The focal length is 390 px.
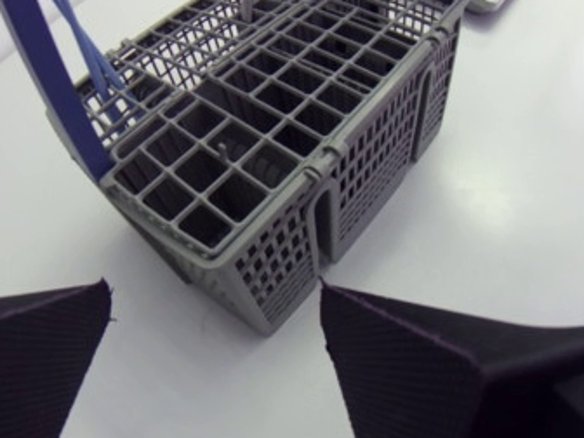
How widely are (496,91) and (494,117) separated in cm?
3.5

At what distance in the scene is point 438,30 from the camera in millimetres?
177

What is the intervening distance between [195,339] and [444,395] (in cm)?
20.7

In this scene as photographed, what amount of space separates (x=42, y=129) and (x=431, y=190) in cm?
38.6

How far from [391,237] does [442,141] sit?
0.09m

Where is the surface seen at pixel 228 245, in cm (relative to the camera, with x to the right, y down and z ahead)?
(-2.1, 0.9, 13.0)

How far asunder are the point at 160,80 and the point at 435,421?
0.18 meters

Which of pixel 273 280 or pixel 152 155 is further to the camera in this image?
pixel 273 280

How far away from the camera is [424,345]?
0.06 meters

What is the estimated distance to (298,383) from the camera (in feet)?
0.70

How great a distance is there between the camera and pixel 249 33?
19.0cm

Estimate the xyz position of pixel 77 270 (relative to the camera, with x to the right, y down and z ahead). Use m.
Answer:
(-0.161, 0.042, 0.266)

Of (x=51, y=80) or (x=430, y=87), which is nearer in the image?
(x=51, y=80)

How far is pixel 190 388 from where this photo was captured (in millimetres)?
218

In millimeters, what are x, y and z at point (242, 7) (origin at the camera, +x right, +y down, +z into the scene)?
(-26, -123, 205)

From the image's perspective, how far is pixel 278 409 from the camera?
0.21 meters

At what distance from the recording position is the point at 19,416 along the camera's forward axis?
5.2 cm

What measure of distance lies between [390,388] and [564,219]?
257 mm

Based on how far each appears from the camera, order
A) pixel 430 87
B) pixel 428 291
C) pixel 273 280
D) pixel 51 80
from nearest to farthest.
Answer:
1. pixel 51 80
2. pixel 273 280
3. pixel 430 87
4. pixel 428 291

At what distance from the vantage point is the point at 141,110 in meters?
0.17

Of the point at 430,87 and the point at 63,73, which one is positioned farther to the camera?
the point at 430,87

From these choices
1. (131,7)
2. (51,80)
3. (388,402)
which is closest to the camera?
(388,402)

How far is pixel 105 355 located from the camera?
0.23 meters
